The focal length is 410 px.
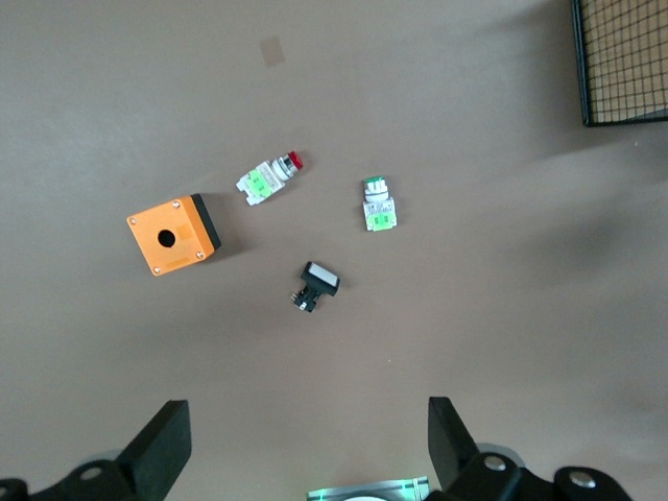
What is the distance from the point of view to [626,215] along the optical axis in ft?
1.696

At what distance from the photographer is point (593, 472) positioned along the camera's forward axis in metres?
0.097

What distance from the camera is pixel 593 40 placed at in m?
0.457

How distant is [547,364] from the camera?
1.896 ft

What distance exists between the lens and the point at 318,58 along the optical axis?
0.477m

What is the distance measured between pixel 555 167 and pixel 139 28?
0.533 metres

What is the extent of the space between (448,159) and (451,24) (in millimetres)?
152

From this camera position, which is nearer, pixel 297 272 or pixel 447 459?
pixel 447 459

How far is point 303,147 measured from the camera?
506mm

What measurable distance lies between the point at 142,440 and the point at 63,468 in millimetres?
721

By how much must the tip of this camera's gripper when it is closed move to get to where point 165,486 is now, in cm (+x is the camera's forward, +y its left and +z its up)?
(-3.4, 4.5, -1.3)

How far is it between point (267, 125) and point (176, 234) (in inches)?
6.78

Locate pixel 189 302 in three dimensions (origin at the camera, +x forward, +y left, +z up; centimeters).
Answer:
(56.8, 20.8, -6.6)

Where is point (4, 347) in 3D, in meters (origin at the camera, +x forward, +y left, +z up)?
(0.596, 0.494, -0.137)

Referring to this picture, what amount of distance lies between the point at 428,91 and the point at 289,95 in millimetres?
167

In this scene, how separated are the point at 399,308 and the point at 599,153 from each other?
31.8 centimetres

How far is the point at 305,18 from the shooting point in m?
0.466

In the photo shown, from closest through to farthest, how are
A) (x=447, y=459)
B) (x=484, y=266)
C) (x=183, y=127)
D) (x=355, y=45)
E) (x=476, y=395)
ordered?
(x=447, y=459), (x=355, y=45), (x=183, y=127), (x=484, y=266), (x=476, y=395)

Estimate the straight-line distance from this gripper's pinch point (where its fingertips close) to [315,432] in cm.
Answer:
50.4

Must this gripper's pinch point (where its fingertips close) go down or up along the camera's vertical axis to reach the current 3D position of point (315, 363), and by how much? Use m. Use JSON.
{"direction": "down", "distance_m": 0.096}

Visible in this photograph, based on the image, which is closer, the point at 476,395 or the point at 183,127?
the point at 183,127

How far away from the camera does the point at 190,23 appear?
0.471 meters

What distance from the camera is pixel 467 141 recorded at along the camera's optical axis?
49.8cm

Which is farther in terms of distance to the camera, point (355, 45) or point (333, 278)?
point (333, 278)

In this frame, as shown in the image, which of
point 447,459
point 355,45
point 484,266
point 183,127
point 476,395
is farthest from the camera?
point 476,395

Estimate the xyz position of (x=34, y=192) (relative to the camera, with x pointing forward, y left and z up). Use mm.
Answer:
(532, 401, 83)

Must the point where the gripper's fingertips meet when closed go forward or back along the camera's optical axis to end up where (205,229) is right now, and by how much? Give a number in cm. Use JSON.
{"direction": "forward", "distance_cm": 34.0}
